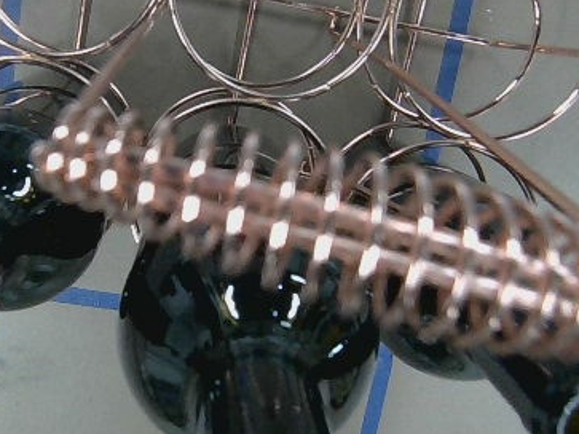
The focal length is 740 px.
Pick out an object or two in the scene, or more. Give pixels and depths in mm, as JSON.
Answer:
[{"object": "coiled handle", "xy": [367, 238], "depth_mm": 162}]

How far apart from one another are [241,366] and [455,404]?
0.33 metres

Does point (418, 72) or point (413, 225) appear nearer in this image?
point (413, 225)

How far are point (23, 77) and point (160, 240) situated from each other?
241 mm

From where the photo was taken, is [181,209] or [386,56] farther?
[386,56]

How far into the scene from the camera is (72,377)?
0.42 meters

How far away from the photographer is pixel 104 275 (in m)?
0.41

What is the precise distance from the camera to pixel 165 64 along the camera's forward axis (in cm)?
39.2

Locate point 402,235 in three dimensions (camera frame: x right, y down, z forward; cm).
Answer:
(2.4, 0.4, 16.2)

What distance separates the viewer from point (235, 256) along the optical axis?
0.17 meters

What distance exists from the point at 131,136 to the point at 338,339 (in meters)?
0.07

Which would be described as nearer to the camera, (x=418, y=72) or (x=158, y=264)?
(x=158, y=264)

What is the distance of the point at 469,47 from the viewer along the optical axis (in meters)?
0.41

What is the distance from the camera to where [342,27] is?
0.40 m

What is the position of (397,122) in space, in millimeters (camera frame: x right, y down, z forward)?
(58, -52, 408)

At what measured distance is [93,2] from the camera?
38.0 centimetres

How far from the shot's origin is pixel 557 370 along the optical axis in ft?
0.59

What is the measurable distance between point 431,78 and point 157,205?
0.28 metres
